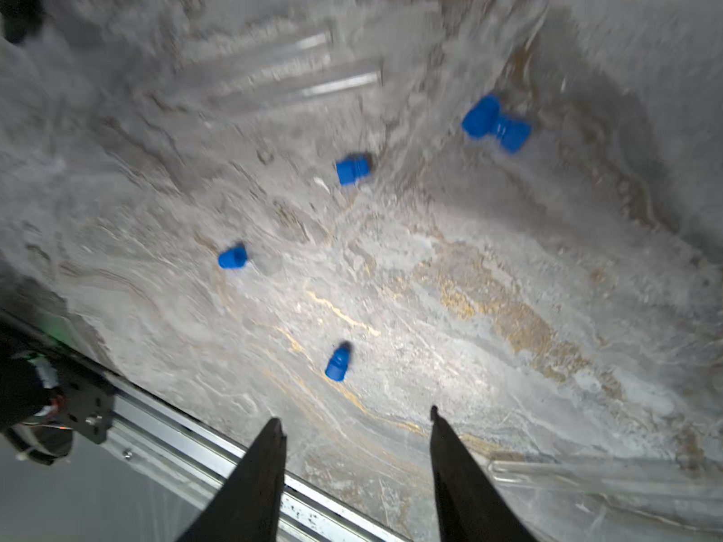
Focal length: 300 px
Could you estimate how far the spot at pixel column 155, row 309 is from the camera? About 29.6 centimetres.
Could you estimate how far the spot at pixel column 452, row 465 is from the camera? About 7.8 centimetres.
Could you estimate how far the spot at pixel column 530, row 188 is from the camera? About 19.0 centimetres.
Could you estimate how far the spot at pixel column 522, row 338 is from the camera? About 20.6 centimetres.
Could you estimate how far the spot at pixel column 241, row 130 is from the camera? About 23.9 centimetres.
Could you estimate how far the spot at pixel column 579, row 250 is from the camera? About 18.8 centimetres.
